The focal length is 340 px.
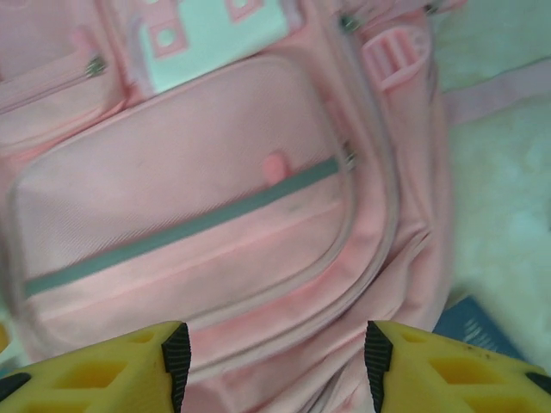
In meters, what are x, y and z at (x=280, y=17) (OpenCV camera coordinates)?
(0.003, -0.120, 0.210)

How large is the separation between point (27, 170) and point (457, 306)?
11.98 inches

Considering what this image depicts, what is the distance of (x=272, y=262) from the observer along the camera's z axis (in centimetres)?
20.6

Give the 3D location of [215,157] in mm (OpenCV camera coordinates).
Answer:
(-38, -33, 212)

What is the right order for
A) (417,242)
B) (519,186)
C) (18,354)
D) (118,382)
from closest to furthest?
1. (118,382)
2. (417,242)
3. (519,186)
4. (18,354)

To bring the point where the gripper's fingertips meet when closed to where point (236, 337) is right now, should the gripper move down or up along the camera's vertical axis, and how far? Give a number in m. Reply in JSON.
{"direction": "down", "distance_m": 0.043}

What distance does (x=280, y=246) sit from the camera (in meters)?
0.20

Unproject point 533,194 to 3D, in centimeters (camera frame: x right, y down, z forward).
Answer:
(16.9, -1.1, 21.9)

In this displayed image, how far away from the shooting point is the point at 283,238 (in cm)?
20.4

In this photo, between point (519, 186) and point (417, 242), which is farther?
point (519, 186)

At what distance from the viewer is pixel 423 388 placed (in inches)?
2.34

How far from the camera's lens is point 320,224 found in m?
0.20

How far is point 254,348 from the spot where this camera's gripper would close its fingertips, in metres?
0.12

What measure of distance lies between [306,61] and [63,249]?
19.7 cm

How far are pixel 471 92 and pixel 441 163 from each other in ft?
0.26

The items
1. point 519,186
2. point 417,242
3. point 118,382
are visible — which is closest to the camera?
point 118,382

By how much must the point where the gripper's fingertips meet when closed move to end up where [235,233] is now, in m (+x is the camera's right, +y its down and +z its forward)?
(-0.025, -0.021, 0.113)

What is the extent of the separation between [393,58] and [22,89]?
0.841 feet

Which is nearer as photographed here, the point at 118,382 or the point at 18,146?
the point at 118,382

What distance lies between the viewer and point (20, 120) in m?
0.24

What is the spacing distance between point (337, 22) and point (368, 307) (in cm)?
17.0

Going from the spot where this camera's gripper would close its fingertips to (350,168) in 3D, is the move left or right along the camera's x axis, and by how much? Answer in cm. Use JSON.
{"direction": "right", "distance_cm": 4.2}

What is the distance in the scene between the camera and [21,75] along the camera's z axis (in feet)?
0.81

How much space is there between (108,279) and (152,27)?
0.17 meters

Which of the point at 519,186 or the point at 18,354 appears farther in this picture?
the point at 18,354

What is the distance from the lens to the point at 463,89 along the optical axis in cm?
23.9

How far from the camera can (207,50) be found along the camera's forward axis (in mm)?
221
